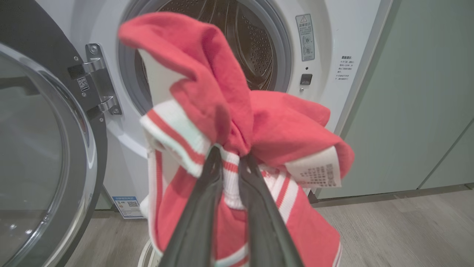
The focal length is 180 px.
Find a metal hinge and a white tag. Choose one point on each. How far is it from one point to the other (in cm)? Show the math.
Metal hinge: pixel (89, 72), depth ≈ 30.5 cm
White tag: pixel (315, 171), depth ≈ 9.6 cm
Offset in the image plane ≈ 31.8 cm
Depth offset = 30.5 - 9.6 = 20.9 cm
Straight-line distance = √(offset in the image plane² + depth offset²) = √(31.8² + 20.9²) = 38.1 cm
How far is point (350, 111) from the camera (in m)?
0.425
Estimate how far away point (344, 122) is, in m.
0.434
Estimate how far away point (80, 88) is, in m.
0.285
